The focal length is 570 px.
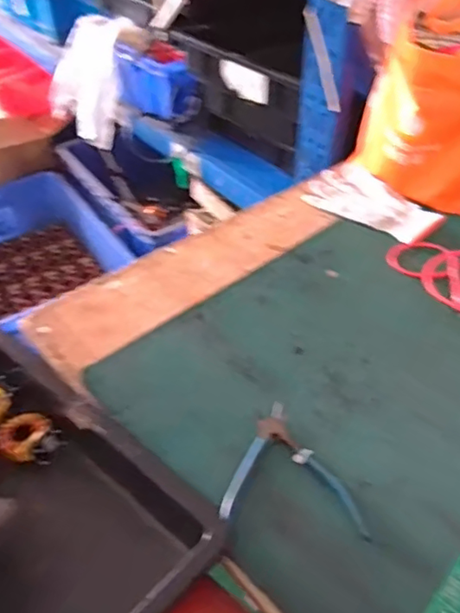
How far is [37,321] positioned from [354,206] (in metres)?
0.451

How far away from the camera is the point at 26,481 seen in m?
0.544

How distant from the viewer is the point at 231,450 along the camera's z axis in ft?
1.754

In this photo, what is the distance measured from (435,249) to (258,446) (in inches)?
15.11

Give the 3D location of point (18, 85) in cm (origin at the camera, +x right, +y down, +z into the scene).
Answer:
(-64.4, -68.0, 185.3)

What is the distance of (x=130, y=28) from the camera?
52.18 inches

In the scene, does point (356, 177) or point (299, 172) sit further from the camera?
point (299, 172)

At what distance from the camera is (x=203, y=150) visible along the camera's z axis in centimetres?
127.9

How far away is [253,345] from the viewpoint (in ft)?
2.068

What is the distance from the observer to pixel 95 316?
669 millimetres

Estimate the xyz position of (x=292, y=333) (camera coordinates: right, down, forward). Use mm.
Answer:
(72, 31, 645)

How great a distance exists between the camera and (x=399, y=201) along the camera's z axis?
0.810 m

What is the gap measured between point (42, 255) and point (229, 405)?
1.382 meters

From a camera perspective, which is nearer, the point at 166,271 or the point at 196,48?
the point at 166,271

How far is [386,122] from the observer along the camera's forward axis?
81.6 cm

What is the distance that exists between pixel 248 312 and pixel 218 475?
0.209 m

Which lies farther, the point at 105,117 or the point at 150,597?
the point at 105,117

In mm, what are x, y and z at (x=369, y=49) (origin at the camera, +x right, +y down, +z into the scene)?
(203, -371, 818)

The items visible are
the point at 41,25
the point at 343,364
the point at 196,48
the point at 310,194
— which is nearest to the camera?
the point at 343,364

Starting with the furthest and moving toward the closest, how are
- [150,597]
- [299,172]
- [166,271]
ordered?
[299,172], [166,271], [150,597]

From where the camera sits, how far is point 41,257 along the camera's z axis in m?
1.802

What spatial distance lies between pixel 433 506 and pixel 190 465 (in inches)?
8.86

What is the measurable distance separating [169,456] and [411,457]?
0.229 metres
